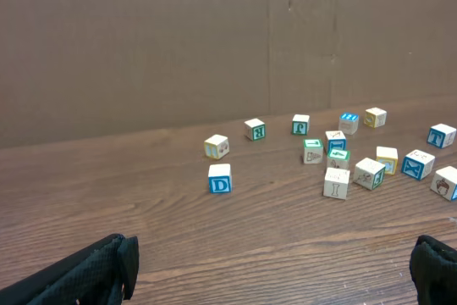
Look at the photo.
> If columns are counted from the image's right edge, is the brown fruit-like drawing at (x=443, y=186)'s column number minus the pale cube at (x=369, y=172)'s negative or positive?
negative
> Which one, the pale cube at (x=369, y=172) or the brown fruit-like drawing, is not the rightmost of the two?
the pale cube
